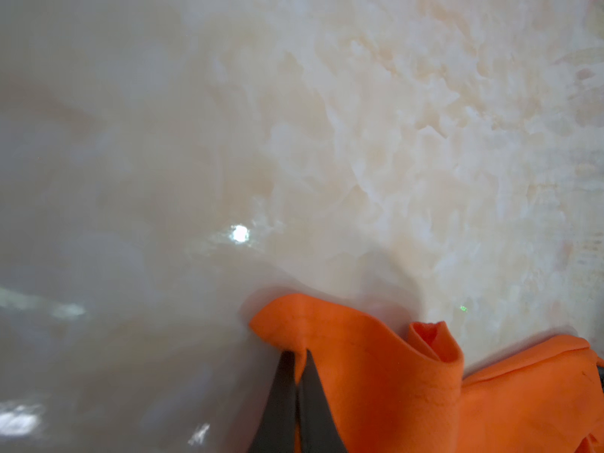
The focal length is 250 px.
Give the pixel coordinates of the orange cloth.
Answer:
(389, 372)

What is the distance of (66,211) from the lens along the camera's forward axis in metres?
0.065

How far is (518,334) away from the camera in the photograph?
0.692 ft

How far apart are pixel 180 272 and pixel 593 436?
0.400 metres

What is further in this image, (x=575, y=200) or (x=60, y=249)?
(x=575, y=200)

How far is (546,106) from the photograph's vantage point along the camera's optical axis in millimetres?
215

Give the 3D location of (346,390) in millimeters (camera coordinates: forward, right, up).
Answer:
(110, 19, -65)

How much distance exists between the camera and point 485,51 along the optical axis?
164 millimetres

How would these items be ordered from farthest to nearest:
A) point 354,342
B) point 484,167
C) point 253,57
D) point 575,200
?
1. point 575,200
2. point 484,167
3. point 354,342
4. point 253,57

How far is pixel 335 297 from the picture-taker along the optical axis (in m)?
0.113

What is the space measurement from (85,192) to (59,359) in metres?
0.042

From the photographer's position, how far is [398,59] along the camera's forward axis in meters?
0.124

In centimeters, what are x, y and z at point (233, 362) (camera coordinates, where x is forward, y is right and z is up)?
(9.1, -2.4, -4.5)

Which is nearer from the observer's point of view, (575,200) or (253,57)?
(253,57)

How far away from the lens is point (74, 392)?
0.069 m

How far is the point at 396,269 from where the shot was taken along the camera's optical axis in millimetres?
132

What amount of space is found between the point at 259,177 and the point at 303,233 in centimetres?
2.7

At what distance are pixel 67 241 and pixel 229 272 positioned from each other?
0.146 ft
